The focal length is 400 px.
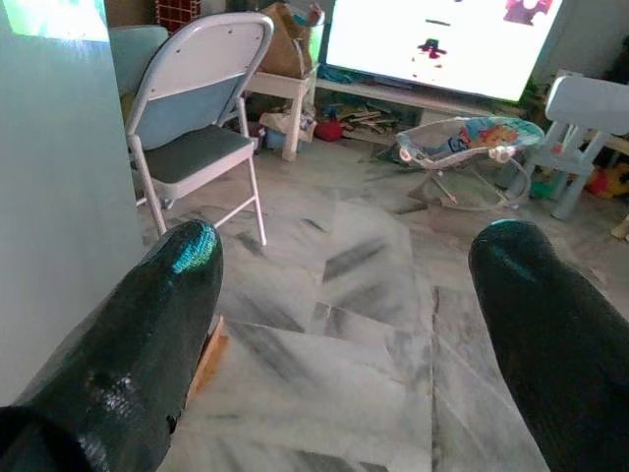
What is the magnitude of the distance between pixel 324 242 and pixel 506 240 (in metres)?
1.323

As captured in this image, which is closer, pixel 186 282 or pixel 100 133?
pixel 186 282

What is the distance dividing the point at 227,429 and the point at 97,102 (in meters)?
0.674

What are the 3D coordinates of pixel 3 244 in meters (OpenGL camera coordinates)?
(-0.324, -0.012, -0.413)

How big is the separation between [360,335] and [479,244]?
103.3cm

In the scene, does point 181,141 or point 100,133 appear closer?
point 100,133

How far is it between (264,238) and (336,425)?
0.652 meters

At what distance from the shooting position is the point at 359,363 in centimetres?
101.6

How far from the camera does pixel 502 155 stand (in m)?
1.667

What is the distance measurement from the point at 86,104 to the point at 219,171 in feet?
1.630

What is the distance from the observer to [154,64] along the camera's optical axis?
0.715 meters

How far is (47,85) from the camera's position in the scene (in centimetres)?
44.5

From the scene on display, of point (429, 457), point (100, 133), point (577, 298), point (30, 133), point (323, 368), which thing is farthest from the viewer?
point (323, 368)

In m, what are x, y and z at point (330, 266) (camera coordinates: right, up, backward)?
(0.055, -0.112, -1.308)

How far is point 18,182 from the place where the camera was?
0.420m

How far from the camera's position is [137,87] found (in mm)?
752

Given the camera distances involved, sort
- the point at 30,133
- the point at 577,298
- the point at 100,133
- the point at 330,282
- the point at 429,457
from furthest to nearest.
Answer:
the point at 330,282 → the point at 429,457 → the point at 100,133 → the point at 30,133 → the point at 577,298

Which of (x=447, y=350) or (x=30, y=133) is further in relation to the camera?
(x=447, y=350)

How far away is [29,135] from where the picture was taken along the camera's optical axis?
42.8 centimetres

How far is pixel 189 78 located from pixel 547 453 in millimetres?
893

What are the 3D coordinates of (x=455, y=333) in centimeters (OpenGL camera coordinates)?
(41.0, -29.3, -115.1)

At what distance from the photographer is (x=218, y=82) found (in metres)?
0.955

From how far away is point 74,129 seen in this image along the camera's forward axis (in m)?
0.502
